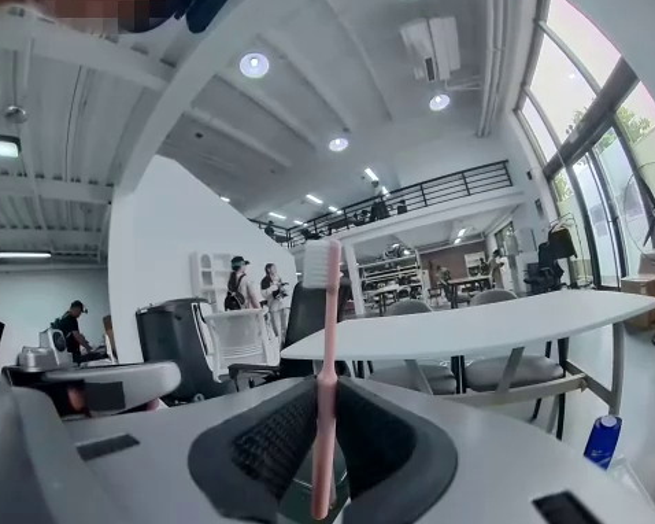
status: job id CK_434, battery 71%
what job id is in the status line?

CK_434

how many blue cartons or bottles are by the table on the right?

There is one blue container on the right.

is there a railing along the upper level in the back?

Yes, a dark railing runs along the upper level.

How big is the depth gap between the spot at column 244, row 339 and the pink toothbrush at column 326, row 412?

1.36 metres

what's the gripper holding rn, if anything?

It's holding a pink toothbrush upright between its dark fingers.

